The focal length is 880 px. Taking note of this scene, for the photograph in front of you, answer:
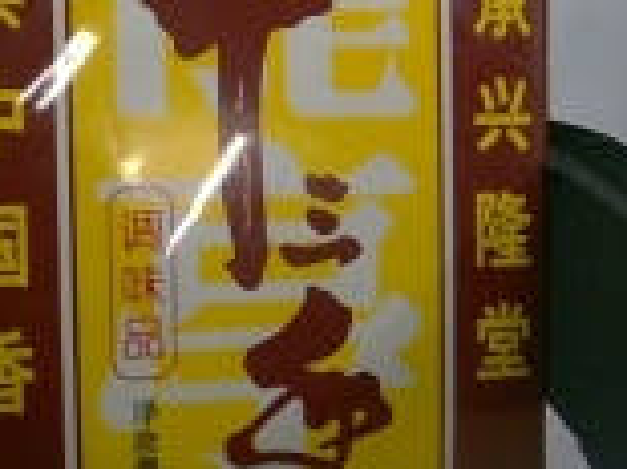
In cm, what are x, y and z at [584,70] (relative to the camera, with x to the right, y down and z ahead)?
(8.0, -5.0, 28.3)

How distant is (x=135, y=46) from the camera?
7.8 cm

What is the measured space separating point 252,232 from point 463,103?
0.02m

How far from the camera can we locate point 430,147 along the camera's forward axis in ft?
0.28

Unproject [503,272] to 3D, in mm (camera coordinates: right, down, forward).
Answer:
(17, 4, 85)

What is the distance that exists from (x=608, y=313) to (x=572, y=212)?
0.01m

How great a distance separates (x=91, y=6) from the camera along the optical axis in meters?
0.08

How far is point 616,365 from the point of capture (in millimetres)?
77

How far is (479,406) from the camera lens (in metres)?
0.08

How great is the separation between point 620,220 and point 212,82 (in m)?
0.04

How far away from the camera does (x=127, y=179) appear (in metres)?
0.08

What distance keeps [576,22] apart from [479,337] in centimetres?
24.2

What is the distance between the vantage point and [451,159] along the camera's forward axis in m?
0.09

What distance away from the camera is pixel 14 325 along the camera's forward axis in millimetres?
73
